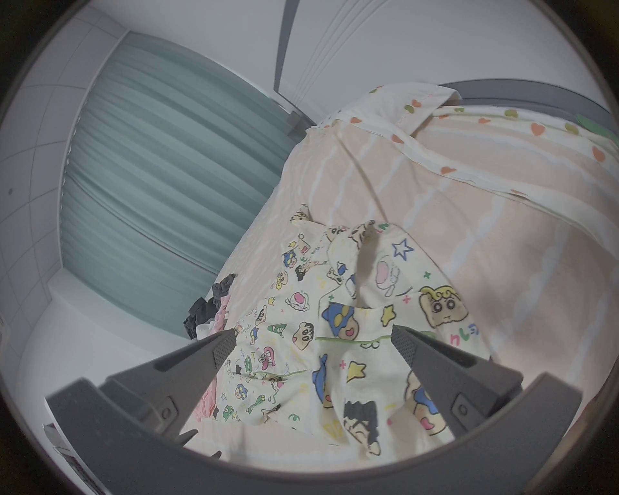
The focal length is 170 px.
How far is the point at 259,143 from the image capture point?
1291mm

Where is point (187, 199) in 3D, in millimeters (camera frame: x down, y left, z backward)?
(-449, 1130, -1308)

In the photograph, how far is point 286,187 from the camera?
0.636 meters

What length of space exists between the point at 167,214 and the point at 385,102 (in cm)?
185.0

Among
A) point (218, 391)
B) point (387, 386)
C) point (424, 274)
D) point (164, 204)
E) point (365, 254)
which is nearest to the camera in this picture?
point (387, 386)

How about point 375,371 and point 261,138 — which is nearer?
point 375,371

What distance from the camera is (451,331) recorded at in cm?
10.9

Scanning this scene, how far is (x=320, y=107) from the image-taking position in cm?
73.1

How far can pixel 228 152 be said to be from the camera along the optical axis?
123.9 cm

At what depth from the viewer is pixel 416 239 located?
0.173 metres

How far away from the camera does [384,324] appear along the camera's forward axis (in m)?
0.139

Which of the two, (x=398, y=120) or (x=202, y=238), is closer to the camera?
(x=398, y=120)

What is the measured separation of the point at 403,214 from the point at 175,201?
5.870 feet

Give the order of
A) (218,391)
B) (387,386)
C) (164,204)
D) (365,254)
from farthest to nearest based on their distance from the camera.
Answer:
(164,204) > (218,391) > (365,254) > (387,386)

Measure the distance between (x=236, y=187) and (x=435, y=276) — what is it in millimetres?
1590

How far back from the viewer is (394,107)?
255 mm

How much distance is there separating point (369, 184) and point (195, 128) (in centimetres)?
161.8

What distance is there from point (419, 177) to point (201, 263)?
6.414ft

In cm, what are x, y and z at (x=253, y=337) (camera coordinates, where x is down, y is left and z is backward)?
(20.6, 12.8, -34.4)

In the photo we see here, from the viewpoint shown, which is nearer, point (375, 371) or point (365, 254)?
point (375, 371)

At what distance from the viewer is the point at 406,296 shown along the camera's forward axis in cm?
13.7

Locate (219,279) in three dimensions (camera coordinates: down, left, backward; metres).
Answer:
(0.265, 0.746, -1.276)

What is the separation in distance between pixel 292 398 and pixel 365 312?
0.158 metres
